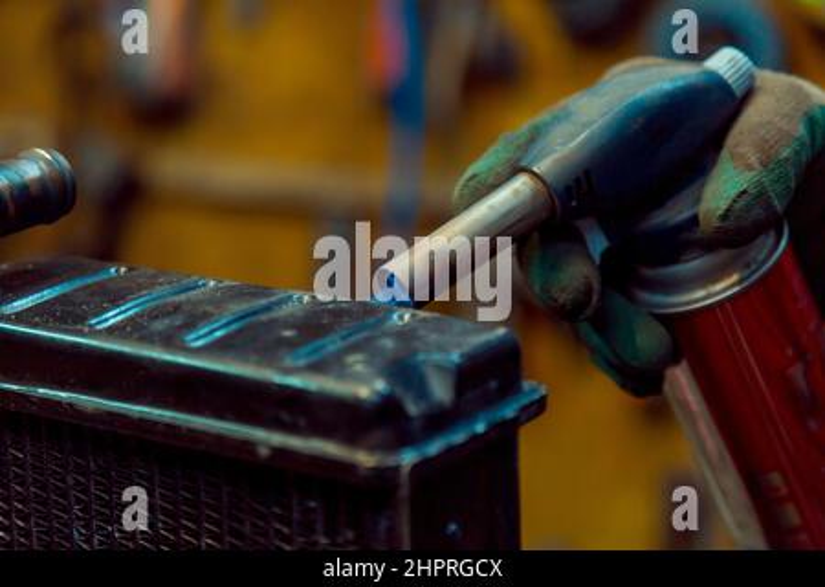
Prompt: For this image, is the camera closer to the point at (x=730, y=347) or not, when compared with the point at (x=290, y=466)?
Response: no

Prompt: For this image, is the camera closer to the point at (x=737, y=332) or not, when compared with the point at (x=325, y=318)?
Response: no

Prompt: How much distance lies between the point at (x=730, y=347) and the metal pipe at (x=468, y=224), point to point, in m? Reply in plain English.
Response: They're about 0.148 m apart.

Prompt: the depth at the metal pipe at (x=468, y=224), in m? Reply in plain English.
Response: Its depth is about 0.812 m.

